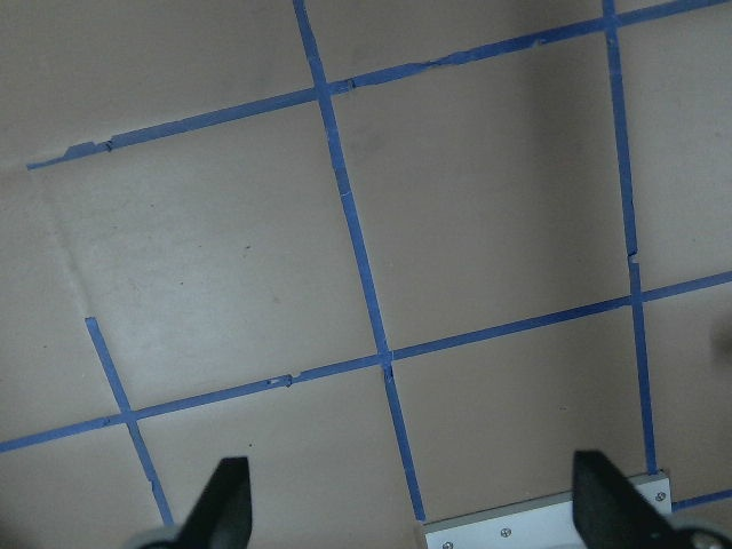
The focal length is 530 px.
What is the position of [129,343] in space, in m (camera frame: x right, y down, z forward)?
(-0.218, 0.065, 0.474)

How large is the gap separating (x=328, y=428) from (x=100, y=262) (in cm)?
25.5

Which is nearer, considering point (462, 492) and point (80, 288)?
point (80, 288)

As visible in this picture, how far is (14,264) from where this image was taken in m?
0.450

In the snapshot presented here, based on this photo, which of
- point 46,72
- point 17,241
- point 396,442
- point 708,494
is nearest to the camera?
point 46,72

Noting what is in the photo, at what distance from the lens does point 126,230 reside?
0.447 metres

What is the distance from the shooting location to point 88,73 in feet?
1.356

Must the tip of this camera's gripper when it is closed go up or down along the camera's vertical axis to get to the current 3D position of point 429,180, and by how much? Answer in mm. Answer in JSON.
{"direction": "up", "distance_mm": 137}

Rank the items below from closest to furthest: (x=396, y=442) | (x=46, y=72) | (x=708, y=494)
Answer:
1. (x=46, y=72)
2. (x=396, y=442)
3. (x=708, y=494)

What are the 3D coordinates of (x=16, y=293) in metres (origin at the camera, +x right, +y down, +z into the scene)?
(-0.309, 0.020, 0.456)

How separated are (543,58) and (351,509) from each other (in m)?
0.455

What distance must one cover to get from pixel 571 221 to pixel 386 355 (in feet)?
0.671

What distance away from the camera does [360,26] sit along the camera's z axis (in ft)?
1.361

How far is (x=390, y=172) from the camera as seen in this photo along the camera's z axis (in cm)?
44.6

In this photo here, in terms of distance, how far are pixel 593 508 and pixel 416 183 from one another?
0.345 m

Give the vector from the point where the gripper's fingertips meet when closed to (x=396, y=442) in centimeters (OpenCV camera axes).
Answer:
(1.2, 10.7, 35.6)

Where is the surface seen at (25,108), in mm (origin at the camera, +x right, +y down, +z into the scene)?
(-276, -129, 417)

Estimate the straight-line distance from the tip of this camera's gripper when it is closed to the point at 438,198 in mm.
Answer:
322

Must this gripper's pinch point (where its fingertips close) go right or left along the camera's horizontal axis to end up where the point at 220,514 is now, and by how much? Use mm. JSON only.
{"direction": "left", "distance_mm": 44}

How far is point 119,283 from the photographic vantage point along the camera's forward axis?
1.506 feet

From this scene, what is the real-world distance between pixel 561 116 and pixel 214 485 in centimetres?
41.1

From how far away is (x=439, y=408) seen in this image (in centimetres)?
50.8

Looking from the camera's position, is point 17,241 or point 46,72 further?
point 17,241

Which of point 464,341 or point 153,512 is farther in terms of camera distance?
point 153,512

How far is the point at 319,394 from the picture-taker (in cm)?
49.8

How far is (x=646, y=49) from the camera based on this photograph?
0.430 meters

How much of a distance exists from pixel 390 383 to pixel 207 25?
1.121 ft
